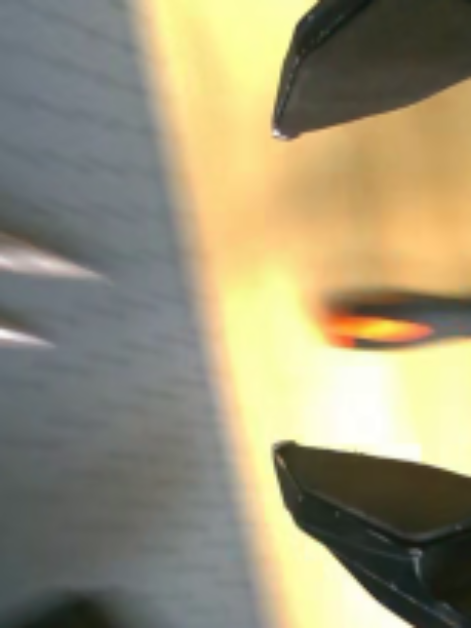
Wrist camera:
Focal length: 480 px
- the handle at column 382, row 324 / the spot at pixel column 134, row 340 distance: 140 mm
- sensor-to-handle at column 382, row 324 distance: 224 mm
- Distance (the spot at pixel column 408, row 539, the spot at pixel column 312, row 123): 81 mm
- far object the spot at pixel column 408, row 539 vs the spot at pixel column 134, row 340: The spot at pixel column 134, row 340
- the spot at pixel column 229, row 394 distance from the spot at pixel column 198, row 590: 126 mm
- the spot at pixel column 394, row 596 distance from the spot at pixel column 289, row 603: 307 mm
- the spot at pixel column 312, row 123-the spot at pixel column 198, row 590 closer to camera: The spot at pixel column 312, row 123
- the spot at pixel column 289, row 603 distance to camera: 322 mm
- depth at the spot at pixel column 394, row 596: 62 mm
